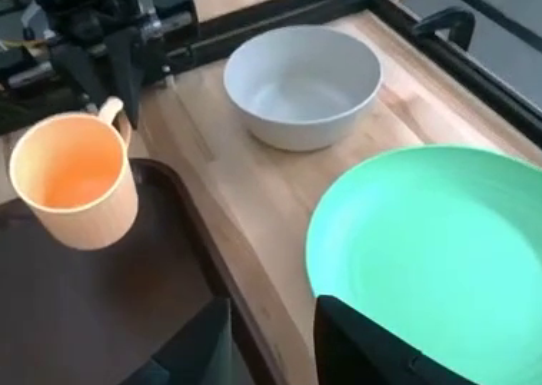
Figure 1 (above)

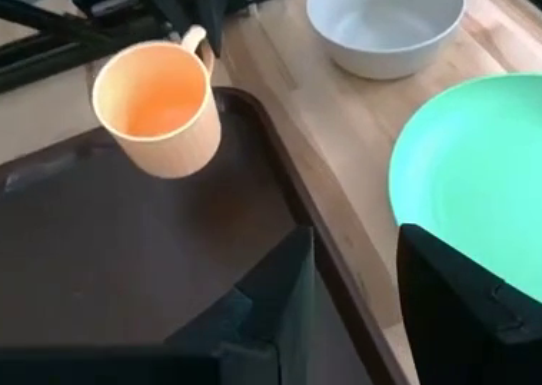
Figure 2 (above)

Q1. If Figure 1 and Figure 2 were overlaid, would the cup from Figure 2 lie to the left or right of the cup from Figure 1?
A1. right

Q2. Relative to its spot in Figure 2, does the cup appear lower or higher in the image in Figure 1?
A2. lower

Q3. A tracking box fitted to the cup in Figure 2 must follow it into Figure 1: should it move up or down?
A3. down

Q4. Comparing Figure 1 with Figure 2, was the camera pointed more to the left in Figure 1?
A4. no

